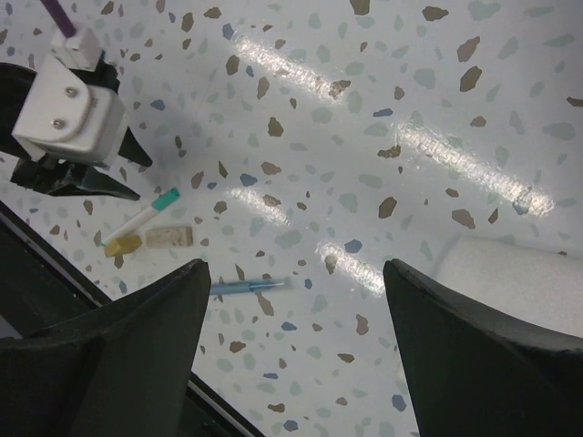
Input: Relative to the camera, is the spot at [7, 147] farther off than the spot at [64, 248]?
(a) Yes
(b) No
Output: b
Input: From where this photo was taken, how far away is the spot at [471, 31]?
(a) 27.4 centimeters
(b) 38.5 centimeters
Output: a
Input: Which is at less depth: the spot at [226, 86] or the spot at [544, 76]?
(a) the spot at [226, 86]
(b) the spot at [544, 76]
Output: b
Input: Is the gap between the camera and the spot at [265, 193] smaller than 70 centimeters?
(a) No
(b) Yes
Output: b
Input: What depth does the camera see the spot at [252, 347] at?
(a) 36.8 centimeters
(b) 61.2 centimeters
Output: a
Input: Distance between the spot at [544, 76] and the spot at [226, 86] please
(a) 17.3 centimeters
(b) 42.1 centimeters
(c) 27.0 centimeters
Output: c
